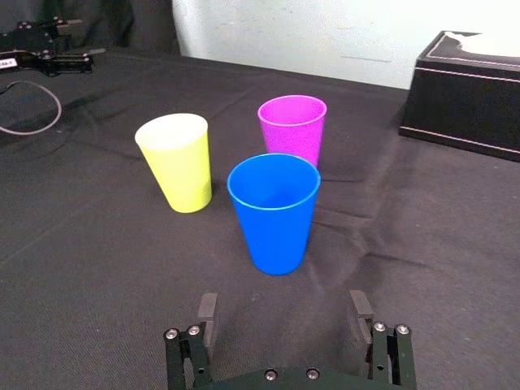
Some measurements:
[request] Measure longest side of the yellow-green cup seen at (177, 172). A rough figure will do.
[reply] 0.10 m
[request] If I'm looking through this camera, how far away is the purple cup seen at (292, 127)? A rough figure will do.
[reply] 0.28 m
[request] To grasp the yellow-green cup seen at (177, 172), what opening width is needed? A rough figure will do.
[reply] 0.05 m
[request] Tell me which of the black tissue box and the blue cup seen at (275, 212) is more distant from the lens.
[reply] The black tissue box
